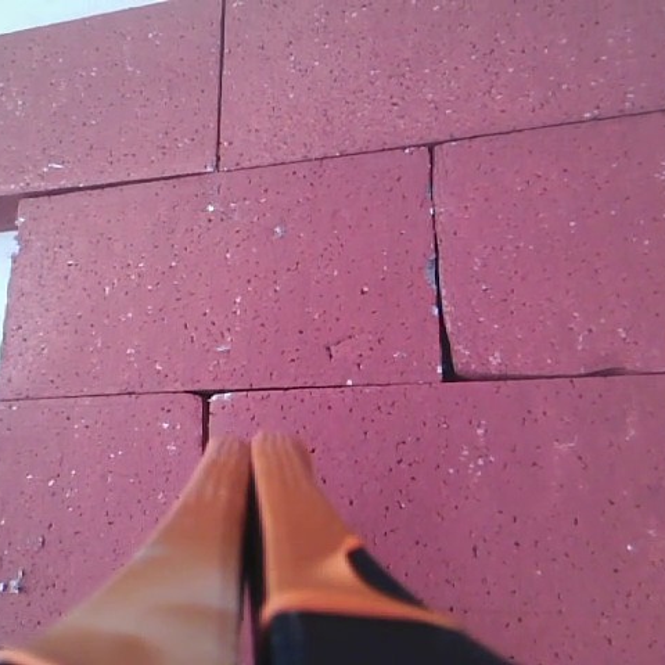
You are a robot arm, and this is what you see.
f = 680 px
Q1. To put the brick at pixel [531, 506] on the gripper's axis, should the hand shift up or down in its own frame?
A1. down

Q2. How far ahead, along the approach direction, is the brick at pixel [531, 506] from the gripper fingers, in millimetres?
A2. 131

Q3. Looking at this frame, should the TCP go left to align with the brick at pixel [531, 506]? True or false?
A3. false

